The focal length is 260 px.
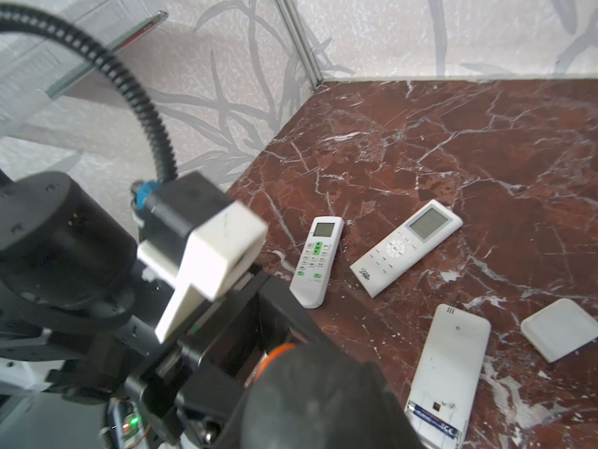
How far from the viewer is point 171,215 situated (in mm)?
110

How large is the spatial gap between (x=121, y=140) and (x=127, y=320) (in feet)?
1.796

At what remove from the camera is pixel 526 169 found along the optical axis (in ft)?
1.125

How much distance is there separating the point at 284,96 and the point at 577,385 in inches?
32.34

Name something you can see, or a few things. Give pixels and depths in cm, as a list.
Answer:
- blue-labelled battery [432,421]: 24.5 cm
- white remote control [450,363]: 25.9 cm
- small white cover [564,328]: 23.7 cm

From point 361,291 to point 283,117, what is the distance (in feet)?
2.042

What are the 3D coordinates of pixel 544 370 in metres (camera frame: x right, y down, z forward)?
(0.234, 0.130, 0.234)

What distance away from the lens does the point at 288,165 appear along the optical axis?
621 mm

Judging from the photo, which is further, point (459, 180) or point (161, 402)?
point (459, 180)

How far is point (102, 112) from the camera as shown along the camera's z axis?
0.562 meters

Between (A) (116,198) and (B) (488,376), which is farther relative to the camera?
(A) (116,198)

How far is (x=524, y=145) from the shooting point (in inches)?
14.24

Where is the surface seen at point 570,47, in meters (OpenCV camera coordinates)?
(0.436, -0.265, 0.390)

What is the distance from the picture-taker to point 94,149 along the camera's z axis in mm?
575

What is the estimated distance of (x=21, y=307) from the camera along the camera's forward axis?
17.4 cm

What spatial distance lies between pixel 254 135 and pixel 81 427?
696mm

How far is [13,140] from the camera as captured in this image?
50.2cm

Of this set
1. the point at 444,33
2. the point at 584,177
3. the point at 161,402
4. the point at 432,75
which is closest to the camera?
the point at 161,402
